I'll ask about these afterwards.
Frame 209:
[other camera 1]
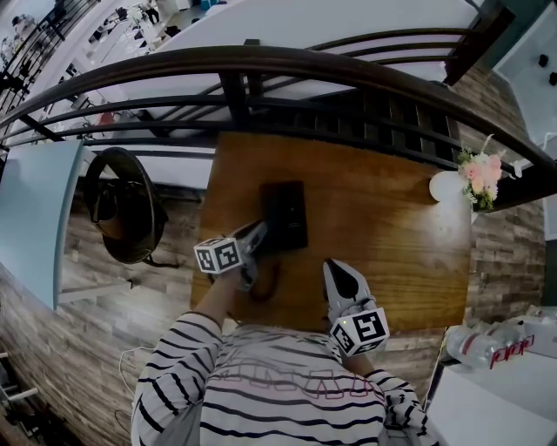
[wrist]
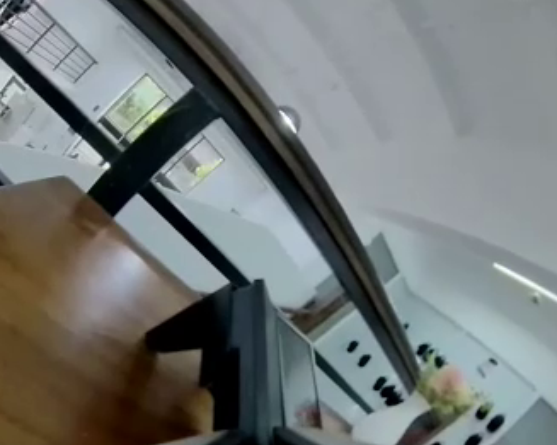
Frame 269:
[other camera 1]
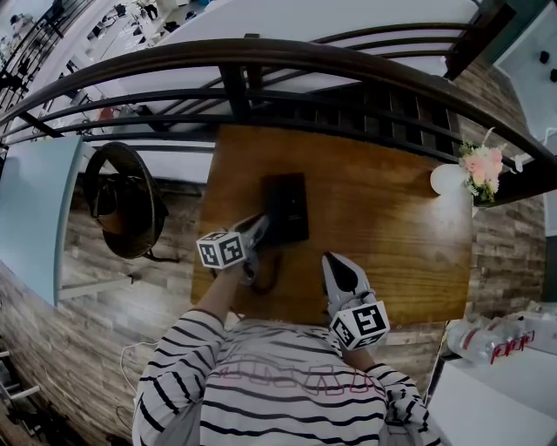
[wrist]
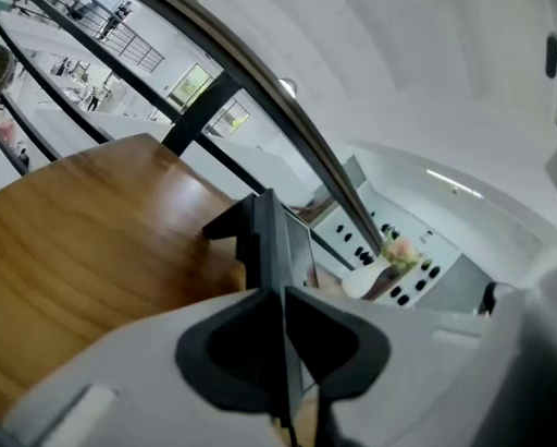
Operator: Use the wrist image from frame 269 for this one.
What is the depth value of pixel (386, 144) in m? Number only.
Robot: 2.2
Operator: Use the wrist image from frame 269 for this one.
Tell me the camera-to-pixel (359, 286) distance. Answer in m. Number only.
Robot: 0.6
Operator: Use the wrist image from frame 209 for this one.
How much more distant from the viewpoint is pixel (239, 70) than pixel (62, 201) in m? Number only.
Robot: 0.2
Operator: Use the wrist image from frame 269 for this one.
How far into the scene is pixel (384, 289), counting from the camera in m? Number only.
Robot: 1.6
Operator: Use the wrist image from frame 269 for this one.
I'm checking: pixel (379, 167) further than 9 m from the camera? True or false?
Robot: false
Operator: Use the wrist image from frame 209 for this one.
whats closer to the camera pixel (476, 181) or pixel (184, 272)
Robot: pixel (184, 272)
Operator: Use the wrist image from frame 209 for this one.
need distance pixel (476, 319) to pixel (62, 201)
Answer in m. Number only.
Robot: 4.7
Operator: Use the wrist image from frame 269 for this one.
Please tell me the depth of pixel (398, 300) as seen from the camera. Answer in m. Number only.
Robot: 2.9
